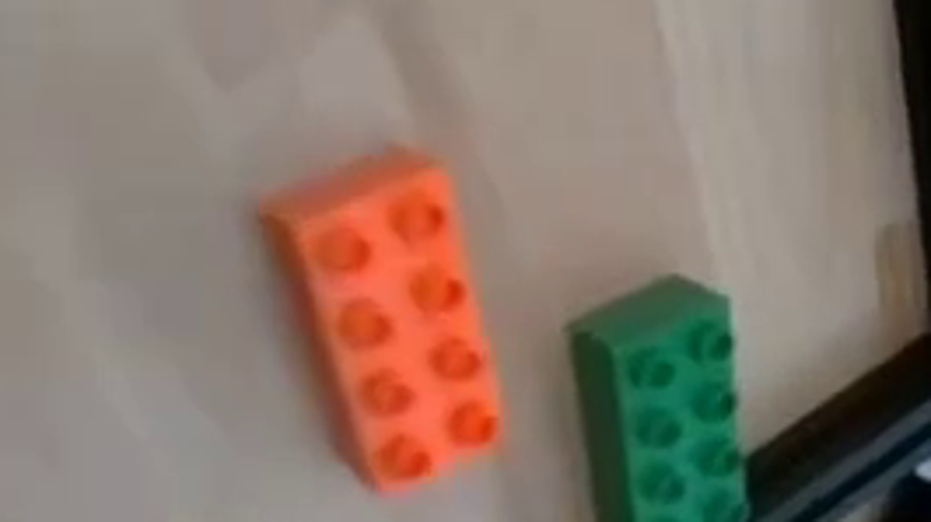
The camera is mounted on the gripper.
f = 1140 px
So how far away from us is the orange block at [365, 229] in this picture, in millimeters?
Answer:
210mm
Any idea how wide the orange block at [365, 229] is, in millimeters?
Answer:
32mm
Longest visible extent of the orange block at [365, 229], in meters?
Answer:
0.065m
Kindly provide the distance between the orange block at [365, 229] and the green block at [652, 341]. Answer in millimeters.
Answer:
79mm
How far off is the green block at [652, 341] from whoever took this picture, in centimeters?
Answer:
25.1cm
